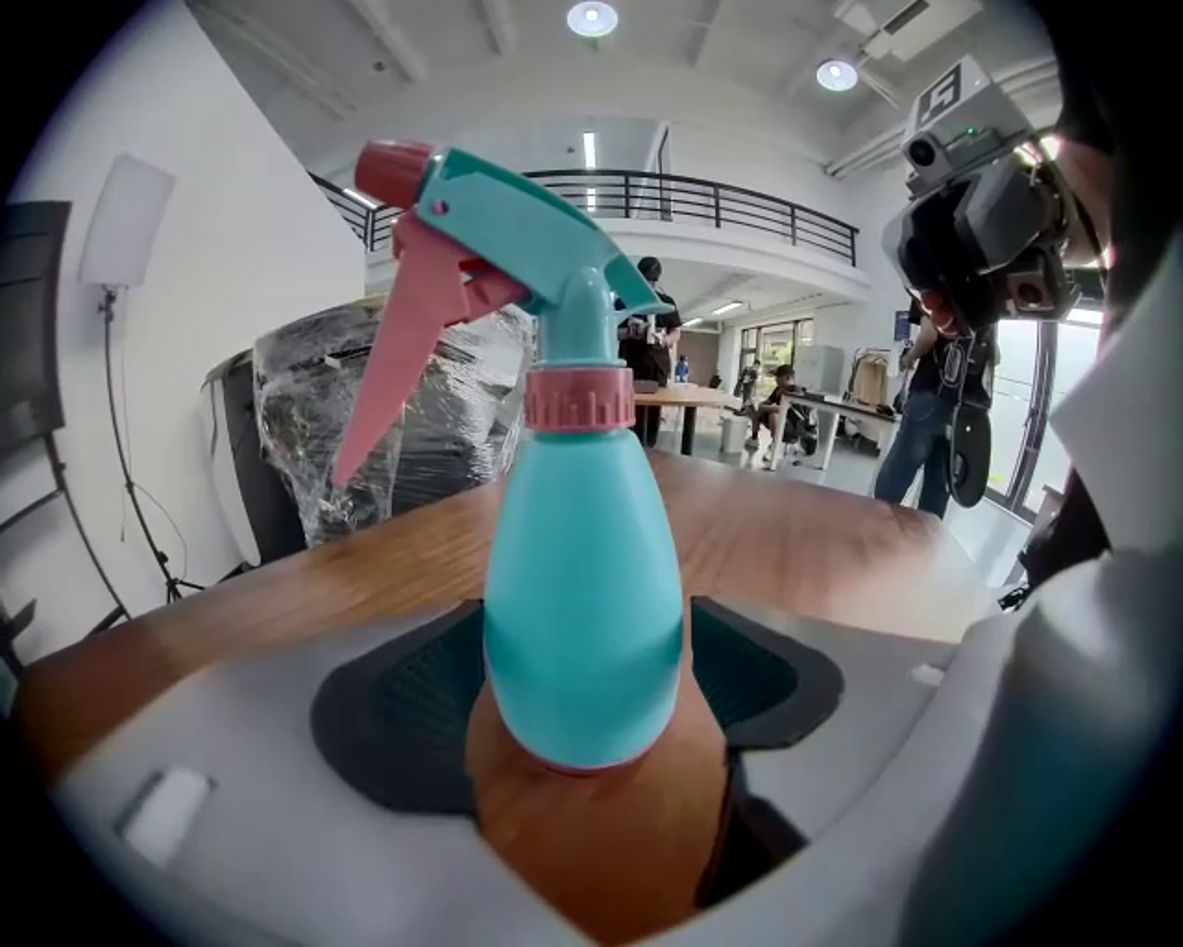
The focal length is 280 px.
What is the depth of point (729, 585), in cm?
19.0
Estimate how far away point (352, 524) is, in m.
0.36
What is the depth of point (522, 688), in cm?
6.4
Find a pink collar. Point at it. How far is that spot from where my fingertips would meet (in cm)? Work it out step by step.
Where the fingertips would meet: pixel (609, 593), depth ≈ 11.0 cm
Pink collar: pixel (579, 398), depth ≈ 6.6 cm
Ahead = object depth - fingertip depth = 6.6 - 11.0 = -4.4 cm
Right of the fingertips ≈ -1.1 cm
Down from the fingertips ≈ -7.0 cm
Straight-line distance = √(ahead² + right² + down²) = √((-4.4)² + (-1.1)² + (-7.0)²) = 8.3 cm
